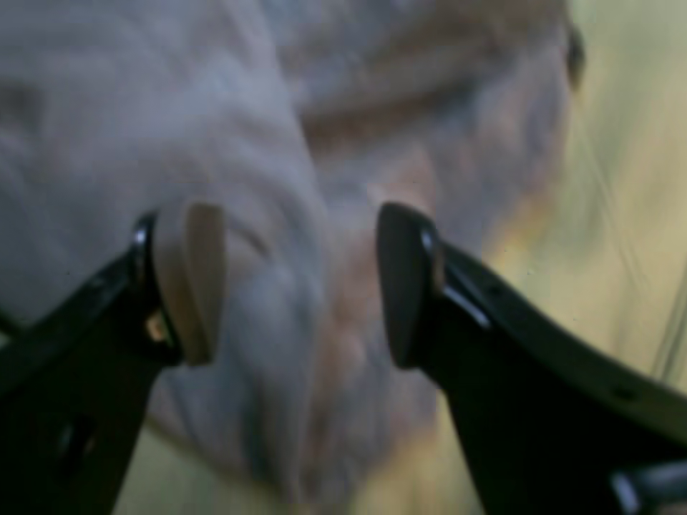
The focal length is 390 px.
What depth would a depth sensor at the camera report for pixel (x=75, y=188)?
Roughly 18.7 cm.
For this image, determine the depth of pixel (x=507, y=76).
It's 24.2 cm away.
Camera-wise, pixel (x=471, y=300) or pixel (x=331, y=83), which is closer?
That's pixel (x=471, y=300).
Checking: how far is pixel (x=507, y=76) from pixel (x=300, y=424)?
Looks like 22.5 cm.
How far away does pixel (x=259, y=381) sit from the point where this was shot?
17.7 cm.
